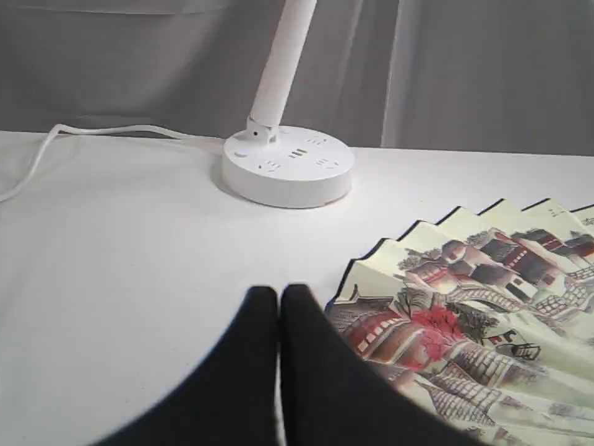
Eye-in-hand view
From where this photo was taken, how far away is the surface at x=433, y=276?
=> 47.2 cm
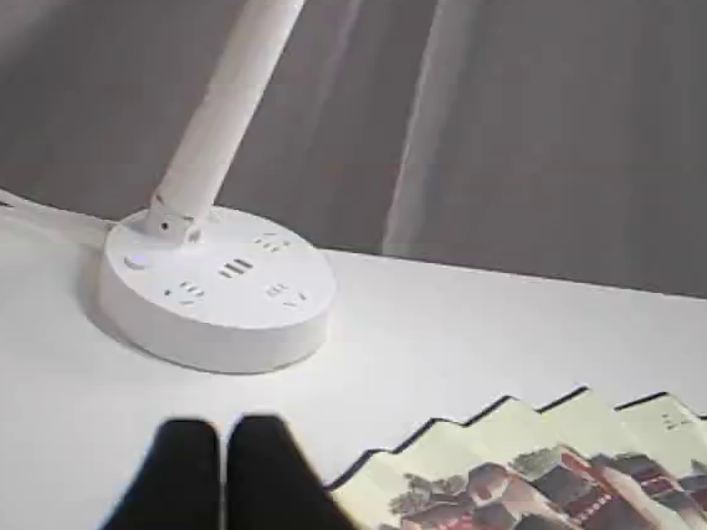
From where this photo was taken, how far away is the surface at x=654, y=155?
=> 162.5 cm
